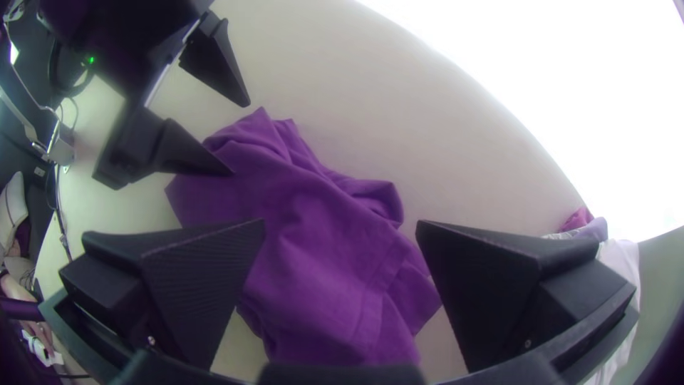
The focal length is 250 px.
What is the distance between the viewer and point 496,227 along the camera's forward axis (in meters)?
0.269

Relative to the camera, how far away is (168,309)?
4.1 cm

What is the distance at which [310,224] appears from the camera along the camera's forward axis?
16.8 cm

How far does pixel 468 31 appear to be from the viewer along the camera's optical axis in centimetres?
40.6

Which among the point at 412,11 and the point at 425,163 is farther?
the point at 412,11

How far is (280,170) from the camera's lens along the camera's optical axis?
0.584 ft

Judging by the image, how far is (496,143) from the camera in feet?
1.028

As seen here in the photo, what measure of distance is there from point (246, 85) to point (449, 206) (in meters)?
0.324

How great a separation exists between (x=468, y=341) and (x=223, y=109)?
0.356 meters

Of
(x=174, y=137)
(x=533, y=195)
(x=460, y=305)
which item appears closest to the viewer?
(x=460, y=305)

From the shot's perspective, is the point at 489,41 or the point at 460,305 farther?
the point at 489,41

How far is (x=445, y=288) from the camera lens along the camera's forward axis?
0.074 meters

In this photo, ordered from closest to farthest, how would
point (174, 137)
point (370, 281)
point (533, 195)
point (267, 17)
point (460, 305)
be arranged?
point (460, 305), point (174, 137), point (370, 281), point (533, 195), point (267, 17)

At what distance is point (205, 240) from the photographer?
0.061 metres

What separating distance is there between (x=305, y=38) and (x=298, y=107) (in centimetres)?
14.0

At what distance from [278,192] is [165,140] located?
0.090 meters

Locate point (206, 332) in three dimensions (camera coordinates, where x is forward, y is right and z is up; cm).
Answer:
(5.6, -4.4, -5.5)

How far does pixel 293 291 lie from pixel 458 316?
9.7cm

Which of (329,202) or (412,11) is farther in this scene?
(412,11)

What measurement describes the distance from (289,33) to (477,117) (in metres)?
0.332

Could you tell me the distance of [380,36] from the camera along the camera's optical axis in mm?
374

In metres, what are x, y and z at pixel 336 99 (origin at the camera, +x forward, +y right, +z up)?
(0.322, -0.008, 0.086)

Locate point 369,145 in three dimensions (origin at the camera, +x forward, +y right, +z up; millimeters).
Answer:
(301, 33, 23)
